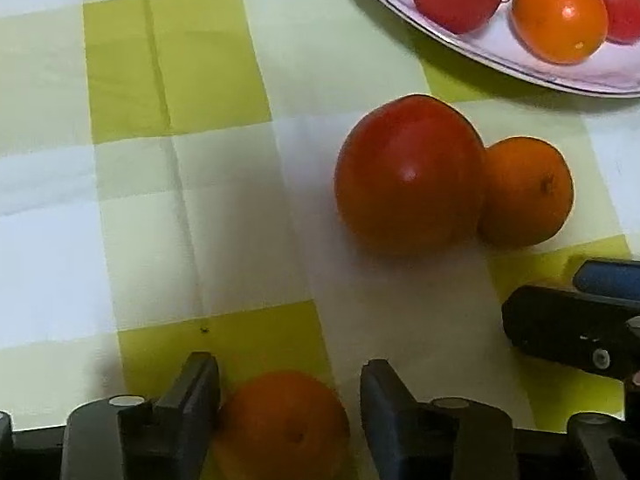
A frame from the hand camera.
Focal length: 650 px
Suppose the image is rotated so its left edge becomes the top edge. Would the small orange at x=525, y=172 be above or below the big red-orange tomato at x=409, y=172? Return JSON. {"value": "below"}
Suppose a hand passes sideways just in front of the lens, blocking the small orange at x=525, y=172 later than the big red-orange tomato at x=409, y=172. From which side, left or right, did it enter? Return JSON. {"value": "left"}
